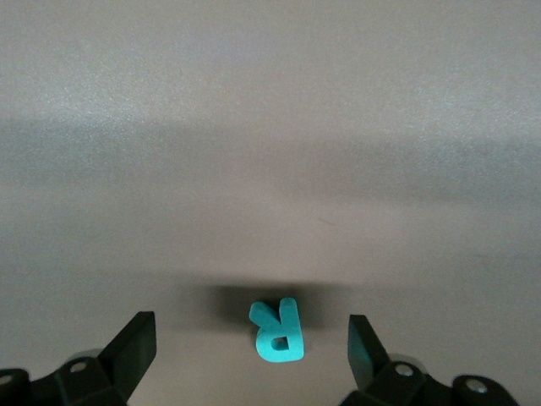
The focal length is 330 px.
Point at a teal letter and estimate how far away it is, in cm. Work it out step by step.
Location: (279, 342)
Endpoints: (273, 309), (282, 361)
Apparent size = sqrt((282 - 273)^2 + (361 - 309)^2) = 53 px
Real size ≈ 2.9 cm
Distance from the camera = focal length * real size / apparent size = 330 * 2.9 / 53 = 18.1 cm
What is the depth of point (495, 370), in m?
0.183
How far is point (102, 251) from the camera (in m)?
0.178
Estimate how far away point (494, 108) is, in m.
0.155
